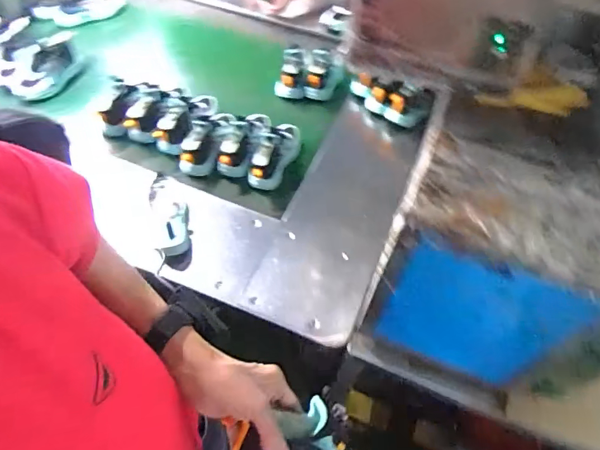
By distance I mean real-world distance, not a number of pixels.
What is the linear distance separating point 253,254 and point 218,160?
26.8 cm

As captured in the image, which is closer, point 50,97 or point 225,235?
point 225,235

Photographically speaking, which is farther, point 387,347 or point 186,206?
point 186,206

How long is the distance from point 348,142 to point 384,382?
786mm

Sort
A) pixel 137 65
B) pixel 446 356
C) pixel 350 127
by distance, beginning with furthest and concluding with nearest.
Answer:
pixel 137 65
pixel 350 127
pixel 446 356

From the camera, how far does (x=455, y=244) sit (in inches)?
22.26

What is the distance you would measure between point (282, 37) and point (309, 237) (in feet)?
2.741

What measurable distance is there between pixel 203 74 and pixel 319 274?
0.869 metres

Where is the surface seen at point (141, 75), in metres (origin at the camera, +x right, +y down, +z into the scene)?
(-0.525, -0.495, 1.462)

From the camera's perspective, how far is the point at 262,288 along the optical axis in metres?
0.943

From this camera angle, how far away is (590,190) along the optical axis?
1.937ft

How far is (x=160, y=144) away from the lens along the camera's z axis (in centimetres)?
116.9

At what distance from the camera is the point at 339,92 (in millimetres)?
1324

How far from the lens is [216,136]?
110.4 centimetres

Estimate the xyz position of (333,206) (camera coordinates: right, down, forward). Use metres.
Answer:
(0.084, -0.047, 1.102)

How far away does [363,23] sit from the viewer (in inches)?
25.14

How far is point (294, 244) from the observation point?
1012 millimetres

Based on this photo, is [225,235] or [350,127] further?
[350,127]

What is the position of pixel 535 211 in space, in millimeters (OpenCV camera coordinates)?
(302, -17, 567)

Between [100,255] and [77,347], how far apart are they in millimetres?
164

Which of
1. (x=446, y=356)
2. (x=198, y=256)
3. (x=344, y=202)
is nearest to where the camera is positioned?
(x=446, y=356)

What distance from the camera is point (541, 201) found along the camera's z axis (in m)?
0.577

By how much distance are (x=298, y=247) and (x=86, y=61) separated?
973 millimetres
